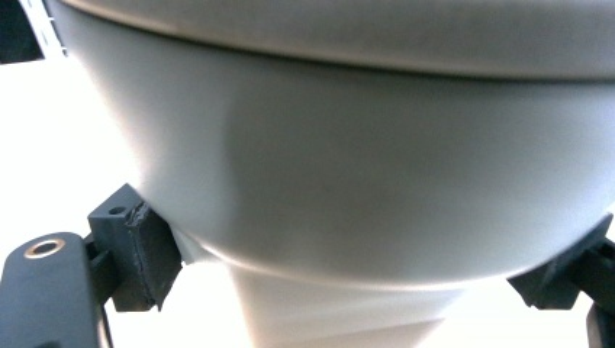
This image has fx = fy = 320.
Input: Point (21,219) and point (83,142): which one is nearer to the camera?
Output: point (21,219)
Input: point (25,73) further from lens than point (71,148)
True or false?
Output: true
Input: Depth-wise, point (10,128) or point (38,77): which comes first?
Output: point (10,128)
